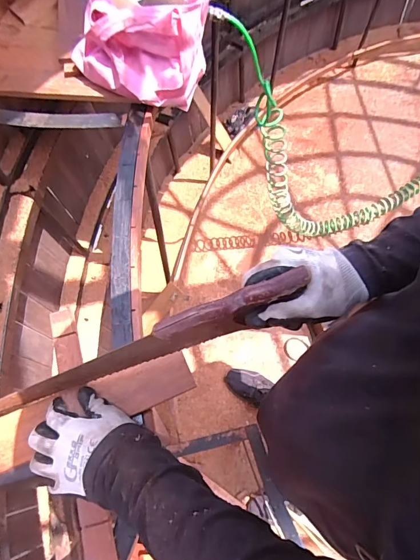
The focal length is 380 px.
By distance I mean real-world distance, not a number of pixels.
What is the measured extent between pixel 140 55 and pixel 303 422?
628 mm

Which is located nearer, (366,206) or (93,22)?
(93,22)

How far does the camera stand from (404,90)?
200.3 cm

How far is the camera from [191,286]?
1.440m

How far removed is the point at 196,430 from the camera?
120.6 cm

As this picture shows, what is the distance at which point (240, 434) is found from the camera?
0.807 meters

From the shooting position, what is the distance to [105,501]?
1.242 feet

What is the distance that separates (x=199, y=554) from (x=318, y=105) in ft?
6.612

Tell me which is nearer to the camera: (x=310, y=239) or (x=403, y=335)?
(x=403, y=335)

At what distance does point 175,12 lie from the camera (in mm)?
615

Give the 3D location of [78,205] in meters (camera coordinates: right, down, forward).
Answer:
(-0.415, -0.228, 1.176)

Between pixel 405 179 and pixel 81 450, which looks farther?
pixel 405 179

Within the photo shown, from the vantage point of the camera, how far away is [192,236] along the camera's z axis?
1521 millimetres

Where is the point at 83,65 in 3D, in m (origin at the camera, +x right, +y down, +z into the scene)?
(-0.229, -0.382, 0.689)

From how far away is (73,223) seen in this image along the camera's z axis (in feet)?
3.785

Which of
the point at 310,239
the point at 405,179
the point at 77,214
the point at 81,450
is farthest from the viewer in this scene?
the point at 405,179

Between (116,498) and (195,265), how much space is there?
3.750ft

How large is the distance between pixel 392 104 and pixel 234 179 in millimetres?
933

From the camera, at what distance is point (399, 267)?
0.369 m

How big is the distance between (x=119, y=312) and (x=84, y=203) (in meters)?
0.782

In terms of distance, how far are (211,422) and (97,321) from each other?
0.500 m

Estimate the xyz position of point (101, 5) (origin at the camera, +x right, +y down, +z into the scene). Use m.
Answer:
(-0.178, -0.442, 0.626)

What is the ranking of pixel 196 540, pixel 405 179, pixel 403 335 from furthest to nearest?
pixel 405 179, pixel 196 540, pixel 403 335
